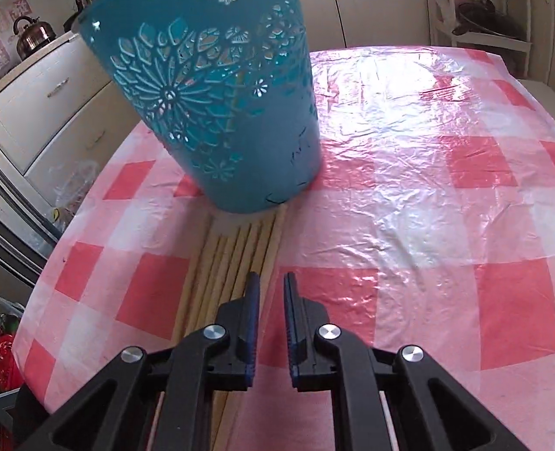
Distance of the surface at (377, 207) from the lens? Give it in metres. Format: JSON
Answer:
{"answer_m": 0.157}
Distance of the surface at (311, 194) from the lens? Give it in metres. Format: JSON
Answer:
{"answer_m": 0.178}
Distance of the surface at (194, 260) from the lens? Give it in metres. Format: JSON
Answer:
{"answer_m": 0.170}
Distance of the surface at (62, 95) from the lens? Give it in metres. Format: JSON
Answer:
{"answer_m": 0.774}
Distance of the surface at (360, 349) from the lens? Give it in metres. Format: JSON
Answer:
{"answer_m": 0.072}
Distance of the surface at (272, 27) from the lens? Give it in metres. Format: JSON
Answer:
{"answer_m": 0.095}
